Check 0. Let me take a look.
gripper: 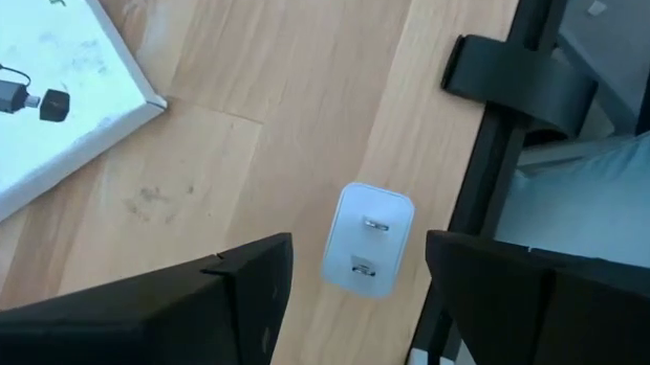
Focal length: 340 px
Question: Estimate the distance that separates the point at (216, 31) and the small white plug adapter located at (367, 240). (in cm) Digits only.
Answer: 11.9

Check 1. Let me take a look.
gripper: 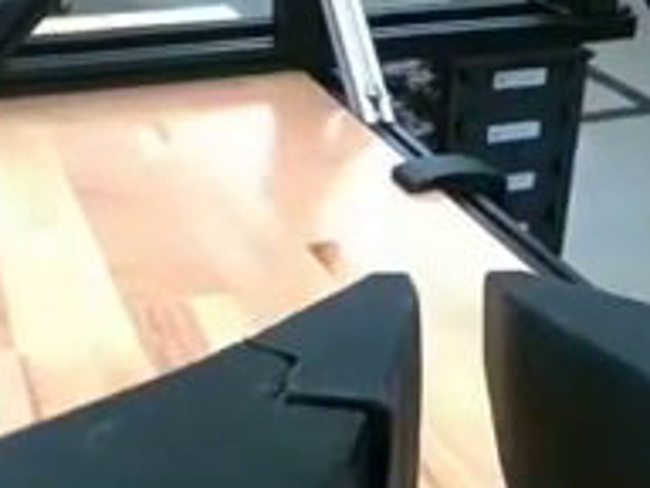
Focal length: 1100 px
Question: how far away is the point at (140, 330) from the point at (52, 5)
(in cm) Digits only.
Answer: 31.1

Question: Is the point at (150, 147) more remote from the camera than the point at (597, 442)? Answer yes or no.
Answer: yes

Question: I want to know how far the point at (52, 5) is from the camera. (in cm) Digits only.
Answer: 69.3

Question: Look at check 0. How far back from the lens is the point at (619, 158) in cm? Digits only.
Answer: 39.0

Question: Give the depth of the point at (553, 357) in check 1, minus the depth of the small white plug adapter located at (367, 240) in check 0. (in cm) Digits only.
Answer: -2.1

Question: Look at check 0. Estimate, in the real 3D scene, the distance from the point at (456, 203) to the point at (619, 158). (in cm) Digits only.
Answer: 37.6

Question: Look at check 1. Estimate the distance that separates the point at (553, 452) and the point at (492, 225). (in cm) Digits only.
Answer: 48.7

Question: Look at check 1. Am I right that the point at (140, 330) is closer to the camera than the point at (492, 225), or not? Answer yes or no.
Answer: yes

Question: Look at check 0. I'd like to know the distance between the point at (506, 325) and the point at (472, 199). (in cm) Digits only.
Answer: 9.0

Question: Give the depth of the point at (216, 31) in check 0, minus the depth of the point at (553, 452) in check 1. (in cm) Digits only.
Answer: 7.1

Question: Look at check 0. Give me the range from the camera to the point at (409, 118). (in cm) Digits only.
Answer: 15.0

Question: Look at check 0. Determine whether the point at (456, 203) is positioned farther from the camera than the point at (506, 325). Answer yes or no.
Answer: yes

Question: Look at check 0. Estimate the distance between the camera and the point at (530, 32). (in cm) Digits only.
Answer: 14.8

